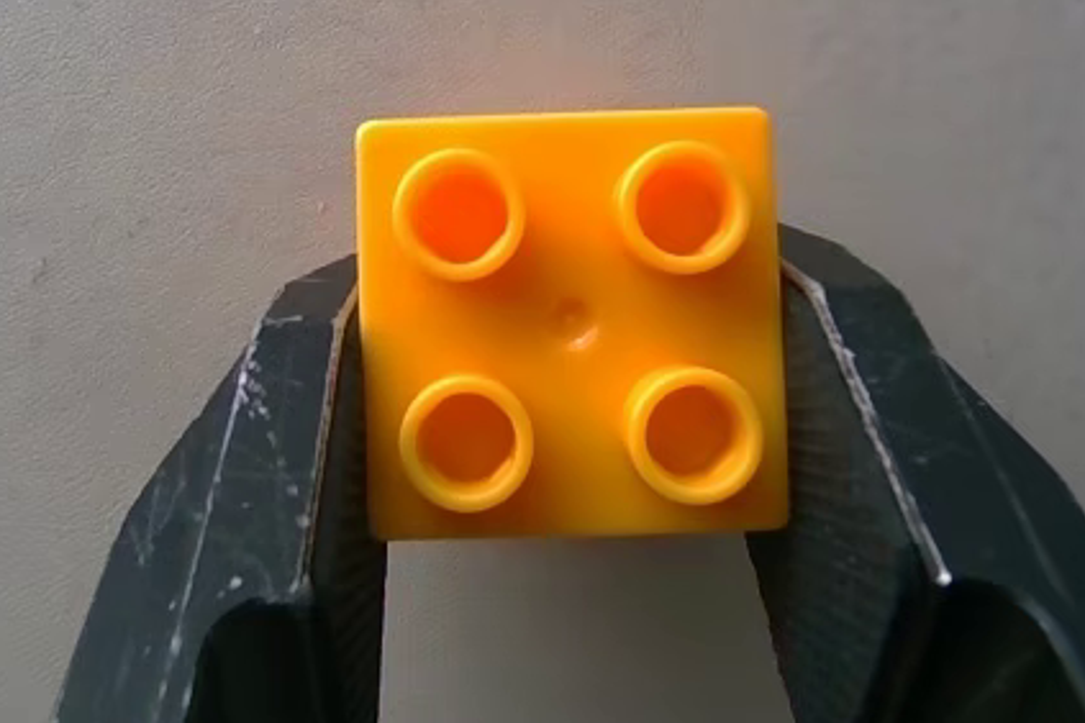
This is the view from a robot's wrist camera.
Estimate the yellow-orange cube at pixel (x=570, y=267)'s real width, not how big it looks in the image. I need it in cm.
Around 3.4 centimeters, I'd say.

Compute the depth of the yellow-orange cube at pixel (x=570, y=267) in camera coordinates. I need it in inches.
3.2 inches or so.

